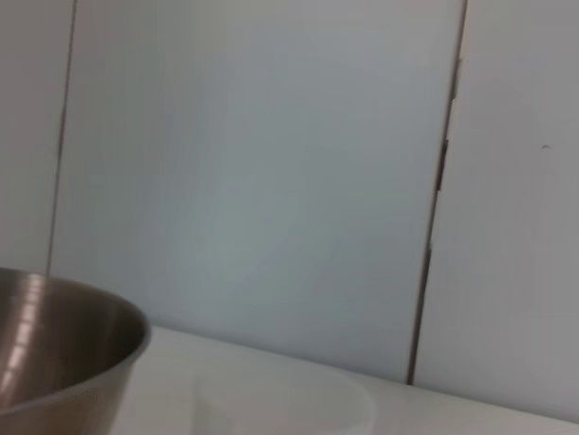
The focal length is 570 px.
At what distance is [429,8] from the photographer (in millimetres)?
484

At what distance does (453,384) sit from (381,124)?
231 mm

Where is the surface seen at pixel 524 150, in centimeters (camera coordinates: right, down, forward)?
(18.7, -5.3, 46.1)

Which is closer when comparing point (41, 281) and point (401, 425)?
point (41, 281)

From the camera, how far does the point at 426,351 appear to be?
19.63 inches

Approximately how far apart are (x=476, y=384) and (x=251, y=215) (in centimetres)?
25.2

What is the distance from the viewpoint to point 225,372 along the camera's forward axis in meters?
0.48

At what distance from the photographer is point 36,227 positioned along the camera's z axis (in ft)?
2.13

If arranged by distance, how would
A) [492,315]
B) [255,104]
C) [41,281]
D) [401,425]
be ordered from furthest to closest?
[255,104]
[492,315]
[401,425]
[41,281]

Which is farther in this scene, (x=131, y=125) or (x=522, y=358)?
(x=131, y=125)

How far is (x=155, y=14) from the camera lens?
0.59 m

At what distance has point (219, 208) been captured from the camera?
0.57 metres

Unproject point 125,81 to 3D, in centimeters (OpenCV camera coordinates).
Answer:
(-17.0, -14.1, 60.3)

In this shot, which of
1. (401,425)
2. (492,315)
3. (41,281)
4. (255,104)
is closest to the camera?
(41,281)

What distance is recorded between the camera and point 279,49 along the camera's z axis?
53.8 cm

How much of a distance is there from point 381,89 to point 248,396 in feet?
0.91

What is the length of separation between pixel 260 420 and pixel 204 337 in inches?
7.92

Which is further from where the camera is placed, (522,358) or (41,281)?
(522,358)

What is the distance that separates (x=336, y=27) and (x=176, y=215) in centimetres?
24.1

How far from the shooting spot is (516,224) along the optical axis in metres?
0.47

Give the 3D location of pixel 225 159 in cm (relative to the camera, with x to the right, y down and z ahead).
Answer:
(-6.3, -5.7, 56.4)

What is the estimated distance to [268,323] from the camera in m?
0.56

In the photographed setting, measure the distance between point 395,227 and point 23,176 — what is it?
0.42m
